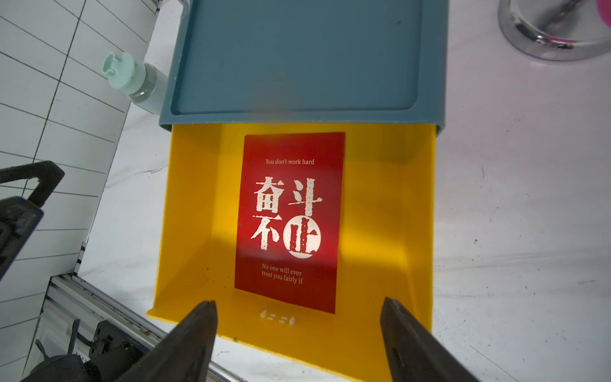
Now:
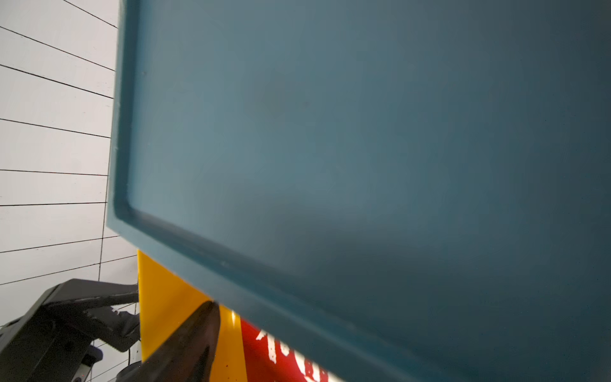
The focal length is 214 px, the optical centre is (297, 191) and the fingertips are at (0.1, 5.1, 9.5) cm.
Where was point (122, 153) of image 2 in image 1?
[179, 81]
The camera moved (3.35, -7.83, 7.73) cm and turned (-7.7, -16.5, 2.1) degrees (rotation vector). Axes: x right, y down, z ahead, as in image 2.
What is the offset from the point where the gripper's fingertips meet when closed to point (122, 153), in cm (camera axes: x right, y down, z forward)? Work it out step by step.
In image 1: (179, 81)
Lens distortion: small
Without the rotation = (179, 81) rotated by (7.7, 16.5, -2.1) degrees = (240, 60)
Parallax in x = 240 − 122 = 118 px
Pixels from centre = 240 − 297 = -57 px
Depth = (focal length × move right − pixels from centre × move ahead) / parallax = (214 × 3.35 − (-57) × 7.73) / 118 = (716.9 − (-440.61)) / 118 = 1157.51 / 118 = 9.8 cm
Right of the camera ≈ -8.1 cm
Down from the camera ≈ -1.6 cm
From the fingertips = (right, down, depth) − fingertips = (-8.1, -1.6, 9.8) − (0.1, 5.1, 9.5) = (-8.2, -6.7, 0.3) cm
Between the fingers? no
